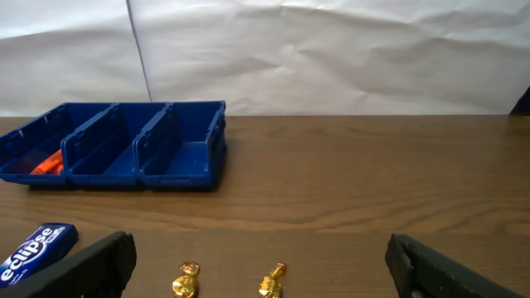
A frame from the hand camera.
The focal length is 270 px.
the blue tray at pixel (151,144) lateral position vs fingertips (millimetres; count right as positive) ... -160
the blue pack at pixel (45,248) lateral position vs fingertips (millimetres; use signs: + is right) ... -220
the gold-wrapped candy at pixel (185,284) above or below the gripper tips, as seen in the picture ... below
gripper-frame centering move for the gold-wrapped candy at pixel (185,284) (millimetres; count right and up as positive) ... [-78, -162]
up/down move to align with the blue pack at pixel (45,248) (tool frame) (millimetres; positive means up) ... -139
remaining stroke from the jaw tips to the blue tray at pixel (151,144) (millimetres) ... 259
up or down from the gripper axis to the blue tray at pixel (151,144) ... down
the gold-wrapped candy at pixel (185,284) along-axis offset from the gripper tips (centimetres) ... 9.4
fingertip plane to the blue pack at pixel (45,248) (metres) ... 0.113
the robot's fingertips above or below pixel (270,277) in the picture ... above
